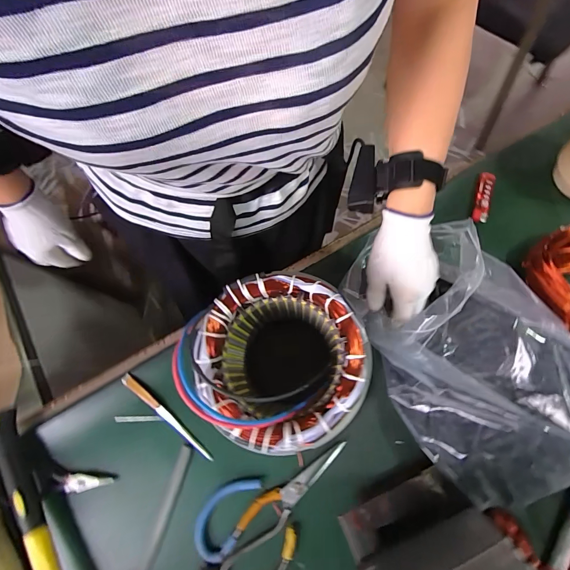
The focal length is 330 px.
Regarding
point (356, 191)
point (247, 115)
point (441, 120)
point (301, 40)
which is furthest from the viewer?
point (356, 191)

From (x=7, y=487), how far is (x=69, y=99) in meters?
0.453

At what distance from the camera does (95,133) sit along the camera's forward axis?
172mm

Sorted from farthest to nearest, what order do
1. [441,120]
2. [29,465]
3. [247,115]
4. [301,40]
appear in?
[29,465]
[441,120]
[247,115]
[301,40]

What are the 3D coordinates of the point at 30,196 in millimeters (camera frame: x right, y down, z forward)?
(-297, -106, 410)

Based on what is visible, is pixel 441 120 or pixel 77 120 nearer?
pixel 77 120

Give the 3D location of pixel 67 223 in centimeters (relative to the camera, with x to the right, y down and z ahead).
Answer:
(-28.5, -8.5, 45.9)

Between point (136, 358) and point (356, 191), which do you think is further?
point (136, 358)

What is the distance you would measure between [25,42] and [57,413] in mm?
451

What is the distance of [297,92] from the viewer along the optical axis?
0.599 feet

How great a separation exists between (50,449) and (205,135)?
451 millimetres

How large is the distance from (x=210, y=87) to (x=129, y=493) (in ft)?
1.461

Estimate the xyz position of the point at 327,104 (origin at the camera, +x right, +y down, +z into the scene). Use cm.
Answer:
(2.7, -11.2, 19.4)

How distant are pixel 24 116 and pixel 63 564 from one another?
45.2 centimetres

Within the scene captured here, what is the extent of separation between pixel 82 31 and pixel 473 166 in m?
0.531

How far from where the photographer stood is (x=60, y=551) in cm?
38.9

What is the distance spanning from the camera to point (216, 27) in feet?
0.499

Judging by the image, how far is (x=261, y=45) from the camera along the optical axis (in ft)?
0.527

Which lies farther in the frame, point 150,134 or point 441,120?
point 441,120

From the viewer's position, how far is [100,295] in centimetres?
111.8

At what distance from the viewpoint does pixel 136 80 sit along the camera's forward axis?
0.158 m

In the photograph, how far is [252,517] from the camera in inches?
15.30

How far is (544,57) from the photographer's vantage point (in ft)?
3.673
